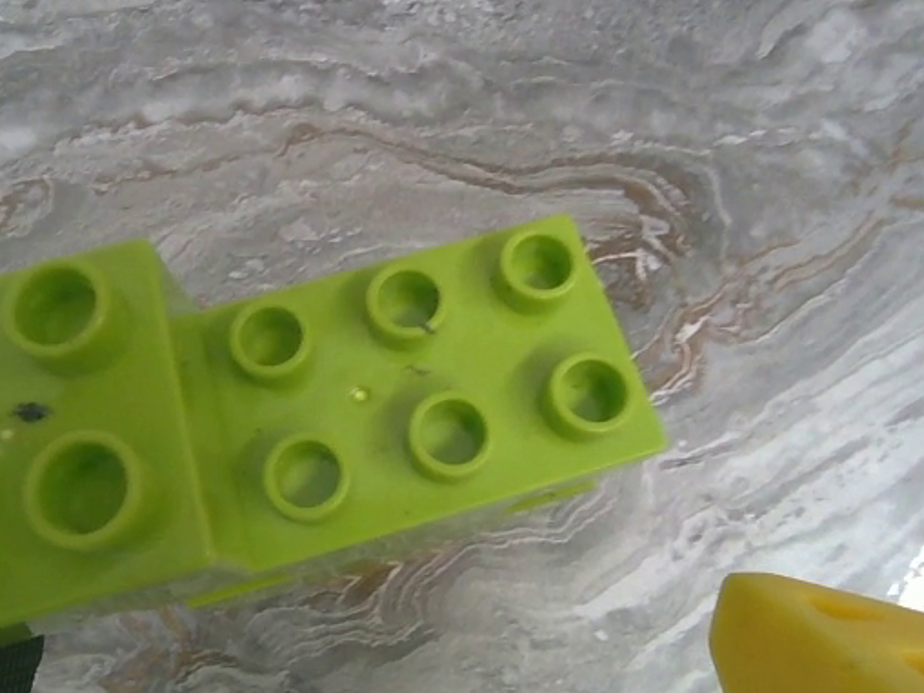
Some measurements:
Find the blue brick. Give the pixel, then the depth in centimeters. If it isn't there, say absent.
absent
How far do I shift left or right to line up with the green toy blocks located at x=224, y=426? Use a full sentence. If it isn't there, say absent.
For the fingers to line up with the green toy blocks located at x=224, y=426, the hand should shift 1.5 centimeters to the left.
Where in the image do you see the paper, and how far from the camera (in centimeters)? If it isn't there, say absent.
absent
